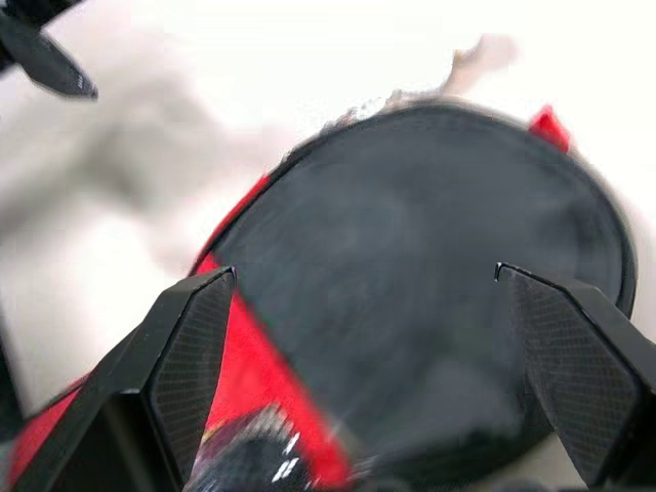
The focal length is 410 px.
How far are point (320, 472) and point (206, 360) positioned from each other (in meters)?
0.086

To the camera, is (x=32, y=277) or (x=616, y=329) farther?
(x=32, y=277)

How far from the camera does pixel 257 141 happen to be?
280 mm

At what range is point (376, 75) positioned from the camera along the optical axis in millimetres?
276

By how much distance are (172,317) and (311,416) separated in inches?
3.94

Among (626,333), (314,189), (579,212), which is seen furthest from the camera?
(314,189)

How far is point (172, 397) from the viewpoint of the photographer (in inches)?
2.54

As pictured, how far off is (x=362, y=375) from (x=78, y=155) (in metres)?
0.306

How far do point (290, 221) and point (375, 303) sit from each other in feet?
0.216

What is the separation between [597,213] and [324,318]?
119mm

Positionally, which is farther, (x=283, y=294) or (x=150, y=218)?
(x=150, y=218)

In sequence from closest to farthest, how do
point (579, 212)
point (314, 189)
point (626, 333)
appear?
point (626, 333)
point (579, 212)
point (314, 189)

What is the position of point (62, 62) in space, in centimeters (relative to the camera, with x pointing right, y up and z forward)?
(-12.0, 8.5, 18.4)

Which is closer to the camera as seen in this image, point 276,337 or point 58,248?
point 276,337

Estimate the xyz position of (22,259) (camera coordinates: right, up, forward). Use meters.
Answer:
(-0.213, -0.010, 0.282)

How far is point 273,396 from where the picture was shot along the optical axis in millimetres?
161

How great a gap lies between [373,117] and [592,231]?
0.413 feet

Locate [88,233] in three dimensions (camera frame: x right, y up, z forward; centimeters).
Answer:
(-16.3, 0.9, 27.9)

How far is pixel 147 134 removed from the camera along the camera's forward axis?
320mm

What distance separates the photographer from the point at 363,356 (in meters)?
0.161

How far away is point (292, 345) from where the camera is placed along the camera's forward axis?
0.172 m

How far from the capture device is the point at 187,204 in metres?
0.268

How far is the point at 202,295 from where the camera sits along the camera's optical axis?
0.263ft
